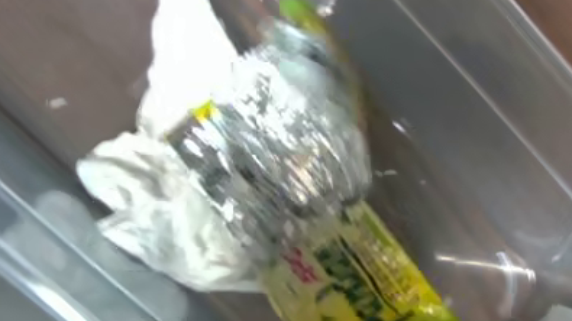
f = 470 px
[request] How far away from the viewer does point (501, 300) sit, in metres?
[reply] 0.223 metres.
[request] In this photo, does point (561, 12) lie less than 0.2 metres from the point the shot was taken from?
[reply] No.
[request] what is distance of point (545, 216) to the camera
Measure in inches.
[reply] 7.3 inches.
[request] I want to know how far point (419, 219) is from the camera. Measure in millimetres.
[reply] 219 millimetres.
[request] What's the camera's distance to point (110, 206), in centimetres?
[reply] 17.9 centimetres.
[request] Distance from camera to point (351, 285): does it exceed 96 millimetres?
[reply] Yes.
